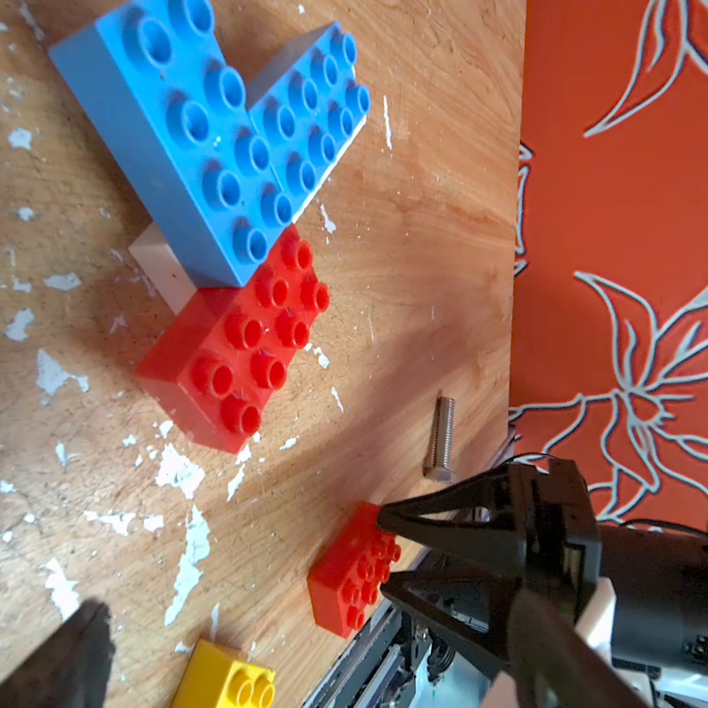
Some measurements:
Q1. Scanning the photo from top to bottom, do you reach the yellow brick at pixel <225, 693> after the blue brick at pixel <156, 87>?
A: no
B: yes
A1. B

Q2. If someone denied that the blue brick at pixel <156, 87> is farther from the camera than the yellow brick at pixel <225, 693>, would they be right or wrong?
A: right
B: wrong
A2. A

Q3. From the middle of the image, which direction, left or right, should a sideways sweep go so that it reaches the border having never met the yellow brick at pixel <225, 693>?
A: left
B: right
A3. B

